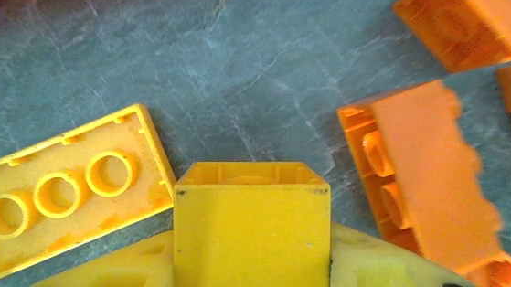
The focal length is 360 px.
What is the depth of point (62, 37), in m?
0.12
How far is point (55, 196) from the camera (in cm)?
10.6
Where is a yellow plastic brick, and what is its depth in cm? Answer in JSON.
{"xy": [66, 191], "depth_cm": 10.7}
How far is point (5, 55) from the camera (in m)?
0.12
